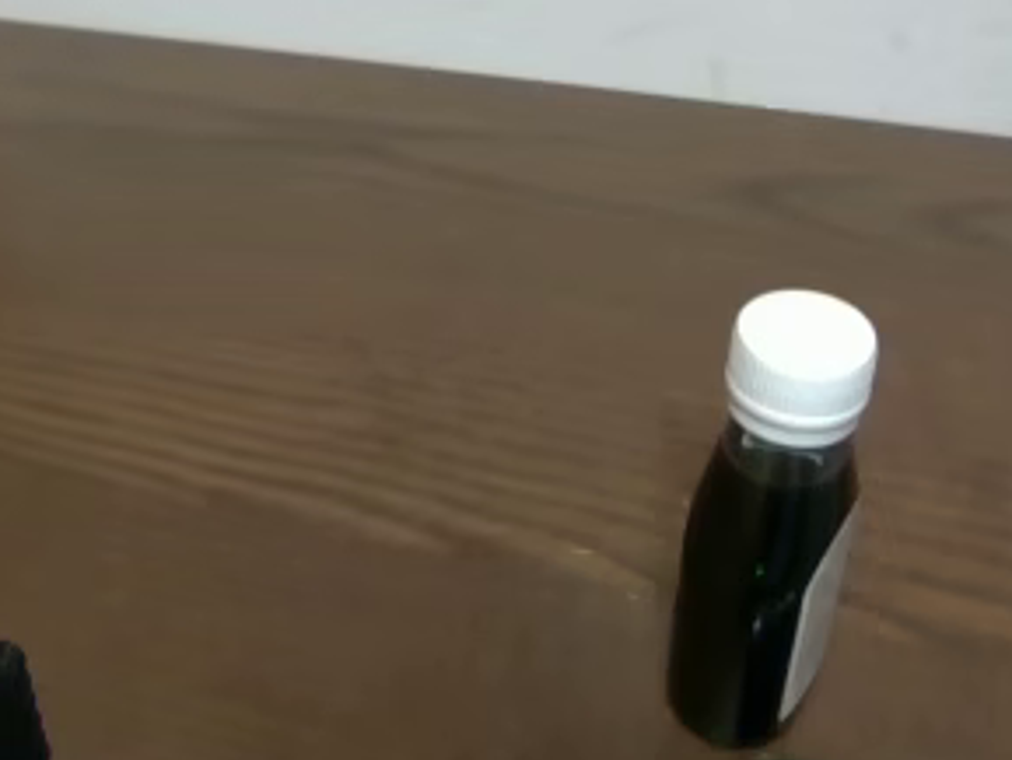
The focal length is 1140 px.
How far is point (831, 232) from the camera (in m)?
0.499
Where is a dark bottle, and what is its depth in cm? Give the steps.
Pixel: (779, 485)
Edges: (690, 503), (848, 535)
Size in the image = √((848 - 690)² + (535 - 503)²) = 161 px
Actual size ≈ 3.5 cm
Depth = focal length × actual size / size in the image = 1140 × 3.5 / 161 = 24.8 cm
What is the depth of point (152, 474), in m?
0.358
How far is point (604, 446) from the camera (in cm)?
37.4
